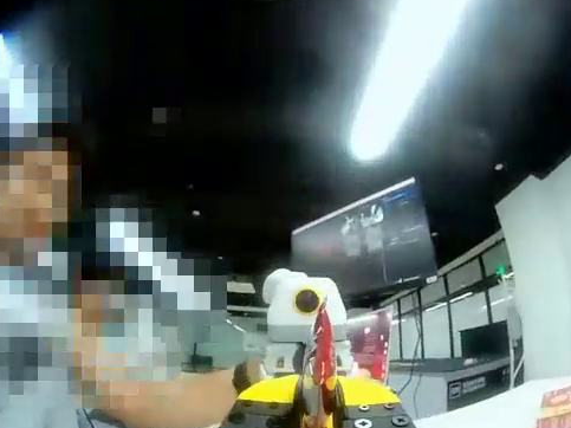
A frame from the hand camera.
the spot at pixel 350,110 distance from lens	6 feet.
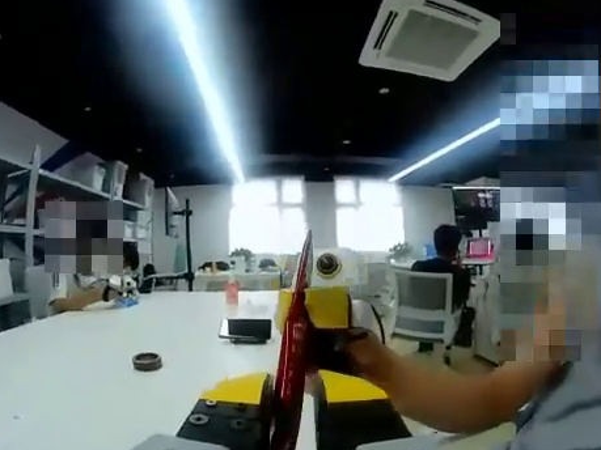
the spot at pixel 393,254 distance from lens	16 feet.
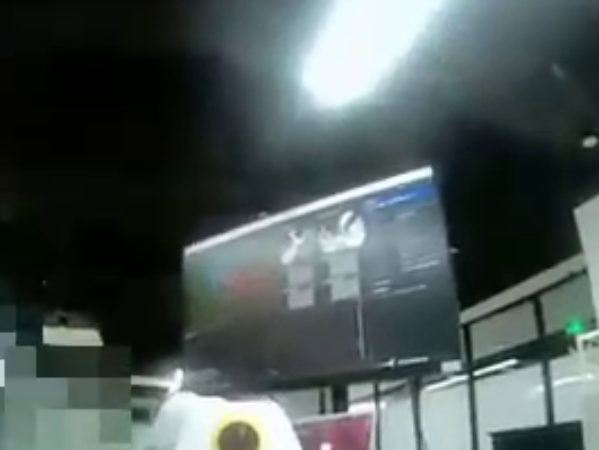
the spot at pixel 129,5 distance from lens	6 feet.
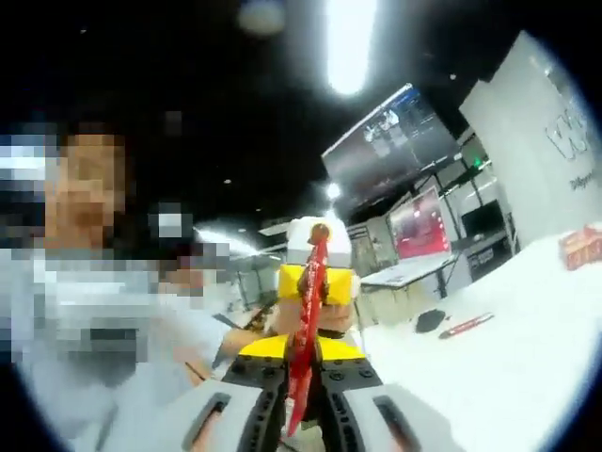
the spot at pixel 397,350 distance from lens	1 foot.
